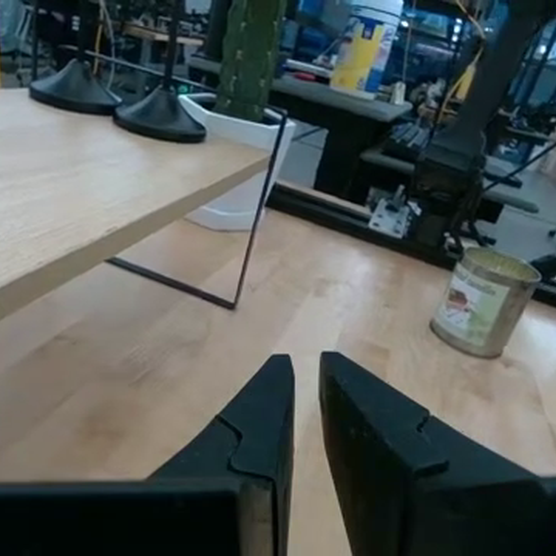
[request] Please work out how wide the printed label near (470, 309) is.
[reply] 4.9cm
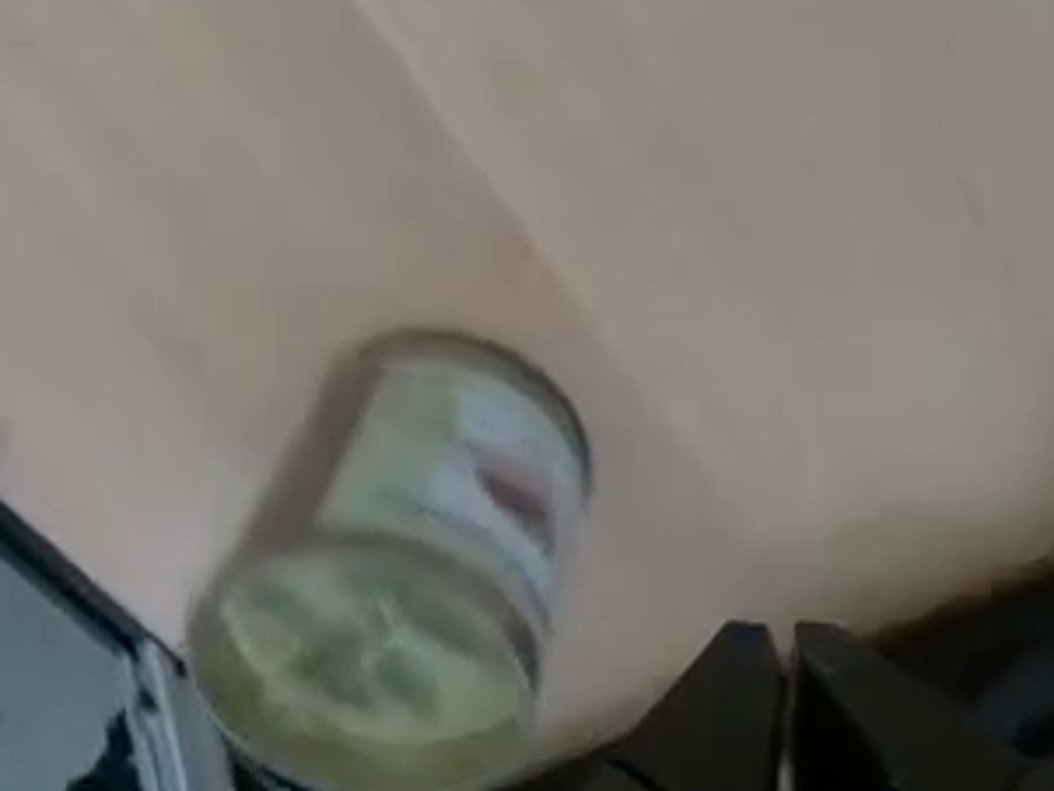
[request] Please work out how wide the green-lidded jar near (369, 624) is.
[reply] 6.6cm
